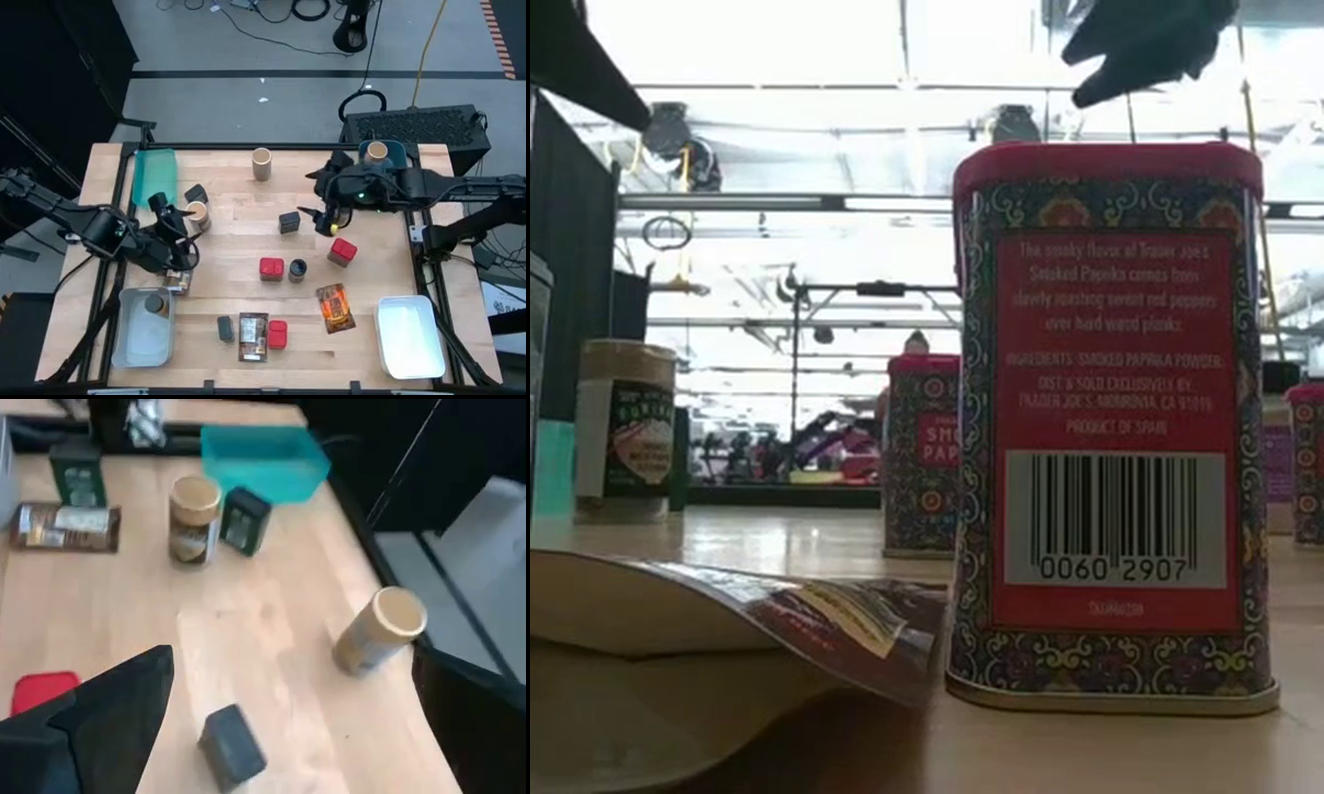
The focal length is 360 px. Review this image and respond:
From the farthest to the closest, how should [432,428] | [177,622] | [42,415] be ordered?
[432,428] → [42,415] → [177,622]

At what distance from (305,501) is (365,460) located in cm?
100.4

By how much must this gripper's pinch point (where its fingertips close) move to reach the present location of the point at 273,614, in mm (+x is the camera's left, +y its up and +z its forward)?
(-4, -4, 349)

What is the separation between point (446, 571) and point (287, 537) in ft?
5.193

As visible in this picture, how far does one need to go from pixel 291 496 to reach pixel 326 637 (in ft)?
0.823

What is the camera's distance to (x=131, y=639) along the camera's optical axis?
1.303 ft

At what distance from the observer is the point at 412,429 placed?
1.366 m

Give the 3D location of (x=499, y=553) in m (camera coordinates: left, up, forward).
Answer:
(-1.366, 0.243, 2.039)

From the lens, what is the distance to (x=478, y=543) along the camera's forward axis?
6.729ft

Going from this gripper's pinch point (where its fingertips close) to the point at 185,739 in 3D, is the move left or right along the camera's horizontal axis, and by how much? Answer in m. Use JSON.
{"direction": "left", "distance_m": 0.087}

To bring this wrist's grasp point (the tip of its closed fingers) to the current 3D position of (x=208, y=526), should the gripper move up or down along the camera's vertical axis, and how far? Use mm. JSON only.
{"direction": "up", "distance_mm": 99}

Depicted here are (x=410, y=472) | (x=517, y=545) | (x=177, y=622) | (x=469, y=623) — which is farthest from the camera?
(x=517, y=545)

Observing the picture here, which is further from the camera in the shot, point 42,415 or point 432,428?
point 432,428

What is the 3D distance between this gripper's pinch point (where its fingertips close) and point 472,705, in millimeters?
48

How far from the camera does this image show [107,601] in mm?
418

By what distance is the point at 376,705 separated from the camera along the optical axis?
0.416 meters

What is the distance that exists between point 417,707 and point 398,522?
1.566m

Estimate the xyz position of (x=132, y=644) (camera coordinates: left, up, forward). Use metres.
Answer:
(0.146, -0.054, 0.395)

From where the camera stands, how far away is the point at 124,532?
1.583ft

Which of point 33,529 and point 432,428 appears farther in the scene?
point 432,428

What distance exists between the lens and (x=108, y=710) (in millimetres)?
70

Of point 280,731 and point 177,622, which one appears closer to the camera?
point 280,731

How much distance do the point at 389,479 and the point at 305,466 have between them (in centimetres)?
111.5

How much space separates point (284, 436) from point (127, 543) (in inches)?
12.81

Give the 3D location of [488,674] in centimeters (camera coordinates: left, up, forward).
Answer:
(-5.3, -1.9, 8.4)

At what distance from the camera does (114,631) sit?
1.309ft

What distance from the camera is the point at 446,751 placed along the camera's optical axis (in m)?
0.091
